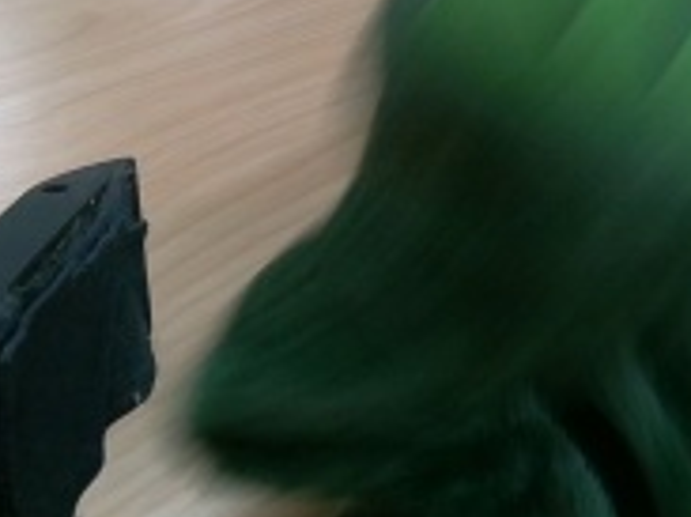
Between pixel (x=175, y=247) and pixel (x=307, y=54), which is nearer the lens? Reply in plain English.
Looking at pixel (x=307, y=54) and pixel (x=175, y=247), the camera sits closer to pixel (x=175, y=247).
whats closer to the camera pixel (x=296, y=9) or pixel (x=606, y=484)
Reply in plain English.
Between pixel (x=296, y=9) and pixel (x=606, y=484), the one that comes first in depth is pixel (x=606, y=484).
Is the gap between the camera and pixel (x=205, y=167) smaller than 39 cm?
yep
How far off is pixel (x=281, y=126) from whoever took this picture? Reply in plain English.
In this image, the depth of pixel (x=281, y=126) is roughly 26.3 cm.
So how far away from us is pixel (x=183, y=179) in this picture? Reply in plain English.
Pixel (x=183, y=179) has a depth from the camera of 23.7 cm.
